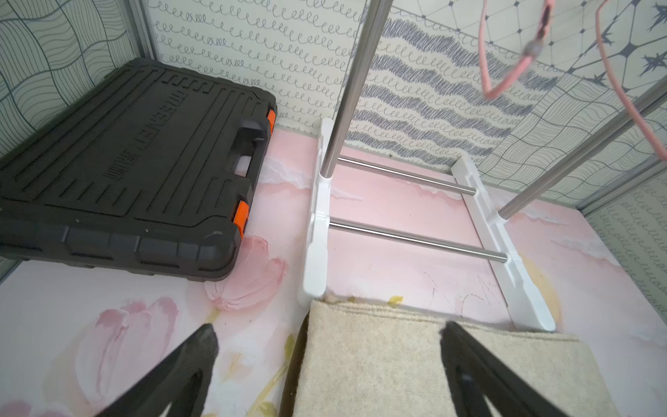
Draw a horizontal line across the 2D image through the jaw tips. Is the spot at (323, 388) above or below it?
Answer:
In the 2D image, the spot at (323, 388) is below the jaw tips.
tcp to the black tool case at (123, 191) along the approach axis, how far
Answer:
Looks like 192 millimeters.
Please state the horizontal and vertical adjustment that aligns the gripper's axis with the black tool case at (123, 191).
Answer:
To center the black tool case at (123, 191) on the tool axis, the gripper moves 246 millimeters to the left and 26 millimeters down.
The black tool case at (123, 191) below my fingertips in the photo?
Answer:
No.
